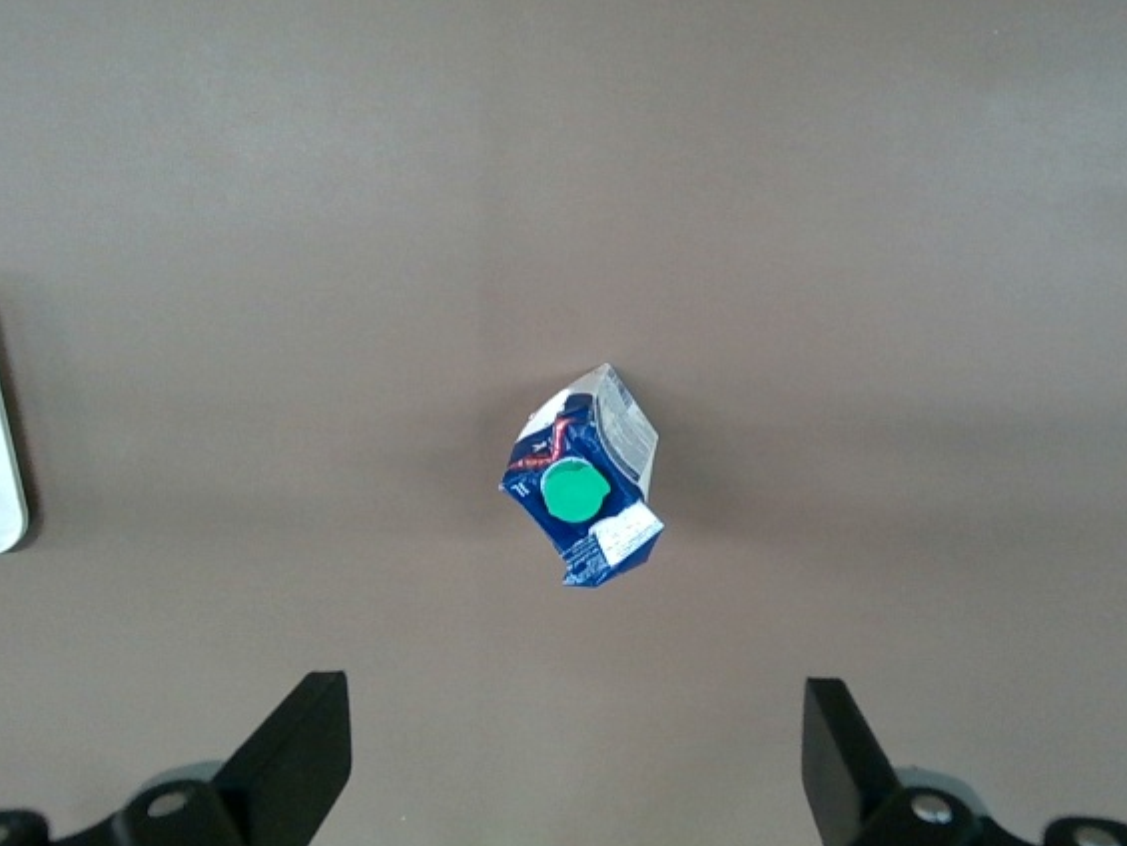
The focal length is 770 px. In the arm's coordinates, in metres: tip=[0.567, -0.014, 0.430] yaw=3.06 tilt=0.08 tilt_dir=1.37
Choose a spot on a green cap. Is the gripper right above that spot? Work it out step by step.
Green cap: pixel (575, 487)
Where the gripper would land: (619, 394)
Error right in the image ≈ -0.019 m
Error up in the image ≈ -0.021 m
Image right, in the arm's axes = (cos(yaw), sin(yaw)) = (cos(3.06), sin(3.06)) = (-0.997, 0.082)
Image up, in the arm's axes = (-sin(yaw), cos(yaw)) = (-0.082, -0.997)
Move = error right · image right + error up · image up = -0.019 · (-0.997, 0.082) + (-0.021) · (-0.082, -0.997) = (0.021, 0.019) m
Target = tip + move = (0.567, -0.014) + (0.021, 0.019) = (0.588, 0.005) m
Length of the move = √(0.021² + 0.019²) = 0.028 m
Lined up (within 0.02 m)? 0.028 ≥ 0.02, so no
